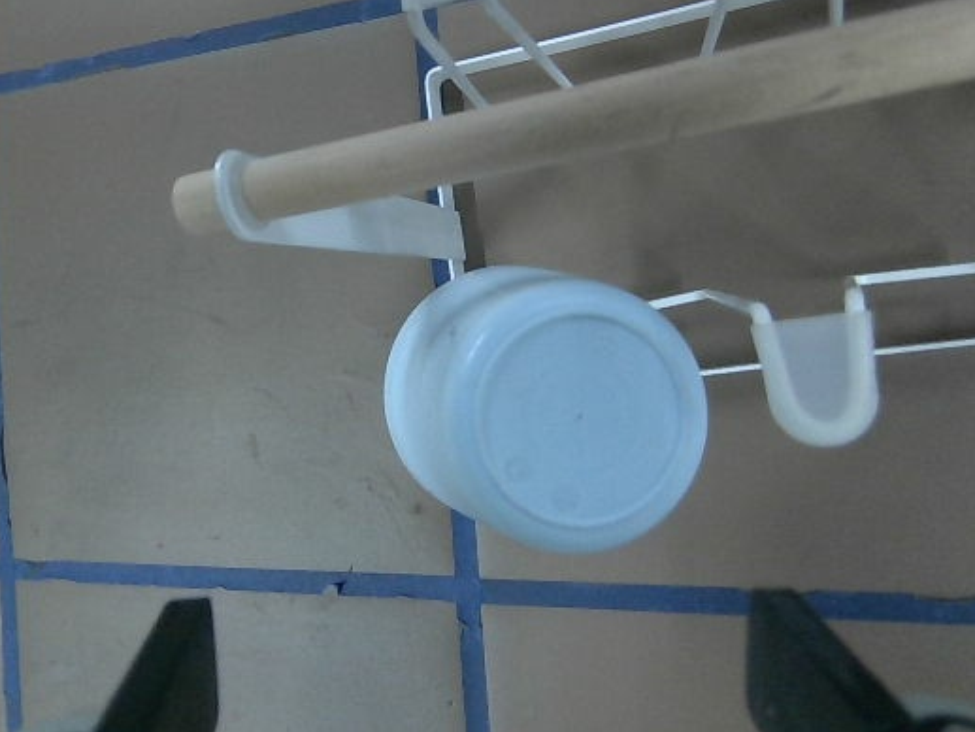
- What horizontal-and-vertical displacement aligns the gripper with the wooden rod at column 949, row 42 (millimeters)?
- 76 mm to the right / 102 mm up.
